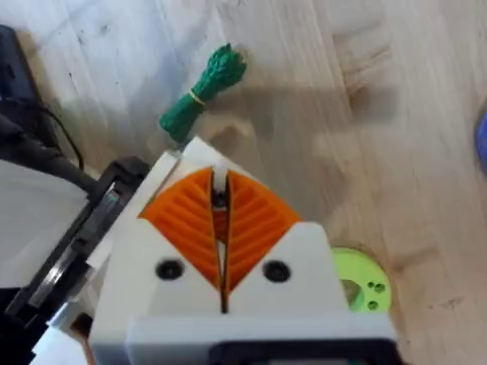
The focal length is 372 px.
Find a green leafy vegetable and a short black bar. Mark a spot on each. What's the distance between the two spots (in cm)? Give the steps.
Green leafy vegetable: pixel (201, 85), depth ~ 34.0 cm
Short black bar: pixel (78, 255), depth ~ 19.5 cm
Offset in the image plane ~ 13.9 cm
Depth offset = 34.0 - 19.5 = 14.5 cm
Total distance = sqrt(offset in the image plane**2 + depth offset**2) = sqrt(13.9**2 + 14.5**2) = 20.1 cm
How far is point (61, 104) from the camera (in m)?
0.383
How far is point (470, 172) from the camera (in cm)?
34.6
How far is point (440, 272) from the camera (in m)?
0.368
